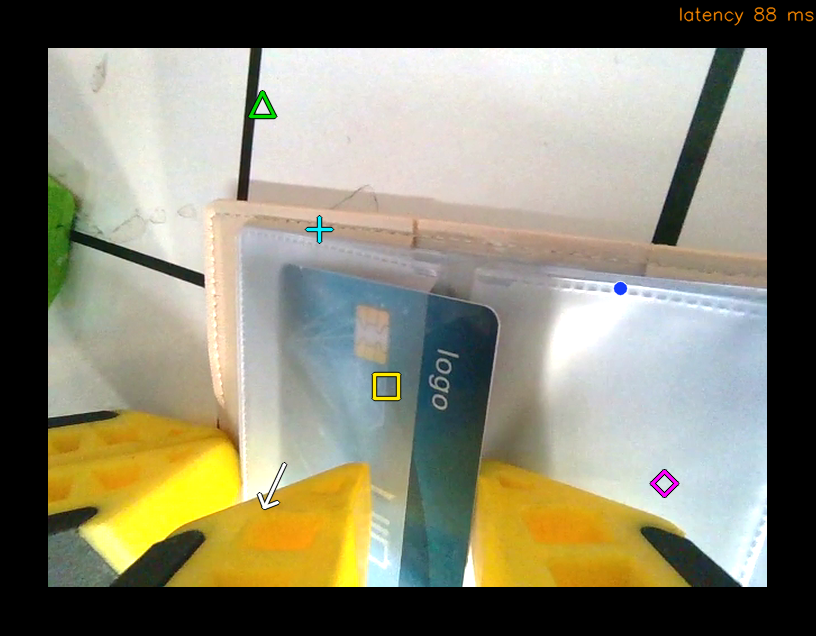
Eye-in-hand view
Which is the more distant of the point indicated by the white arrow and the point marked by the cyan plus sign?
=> point marked by the cyan plus sign
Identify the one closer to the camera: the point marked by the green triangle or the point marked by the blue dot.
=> point marked by the blue dot
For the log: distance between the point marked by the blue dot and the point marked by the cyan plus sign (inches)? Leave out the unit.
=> 2.6
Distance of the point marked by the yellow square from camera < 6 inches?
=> yes
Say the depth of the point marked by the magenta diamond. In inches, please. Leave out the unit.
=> 3.1
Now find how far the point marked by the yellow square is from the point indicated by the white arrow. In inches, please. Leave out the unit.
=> 1.3
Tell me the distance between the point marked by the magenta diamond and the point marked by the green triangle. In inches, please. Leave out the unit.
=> 4.8
